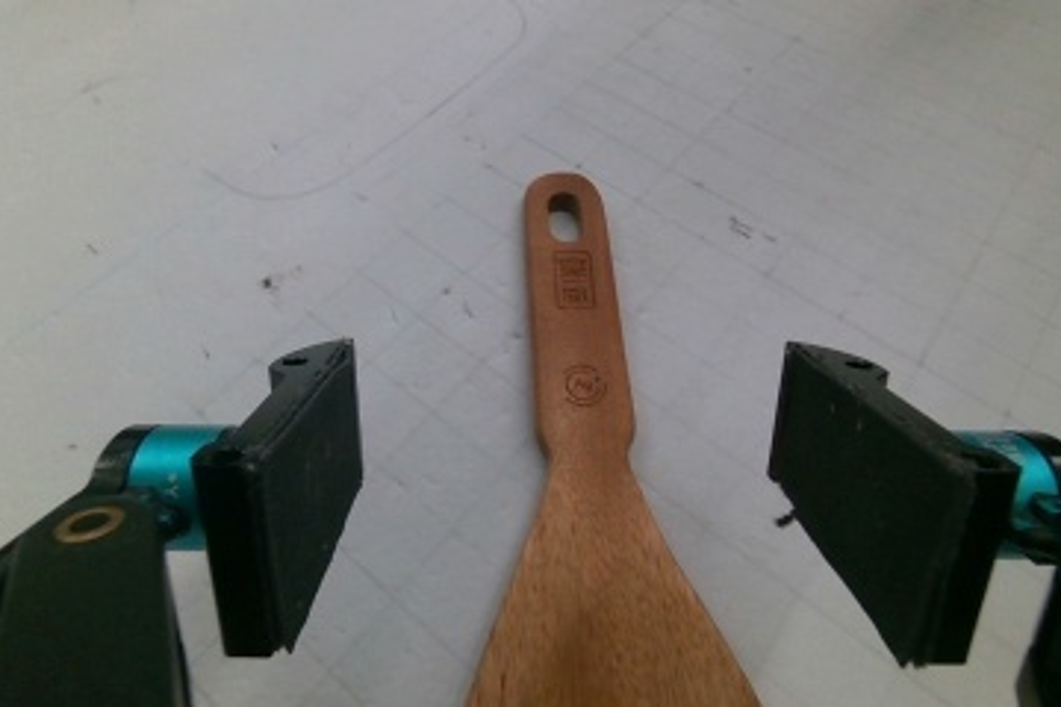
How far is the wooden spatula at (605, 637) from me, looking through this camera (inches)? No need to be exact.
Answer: Roughly 5 in.
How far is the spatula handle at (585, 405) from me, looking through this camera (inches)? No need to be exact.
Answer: Roughly 6 in.
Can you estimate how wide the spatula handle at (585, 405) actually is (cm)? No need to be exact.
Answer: It's about 2 cm across.
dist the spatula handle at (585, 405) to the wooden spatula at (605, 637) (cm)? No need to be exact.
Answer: About 5 cm.
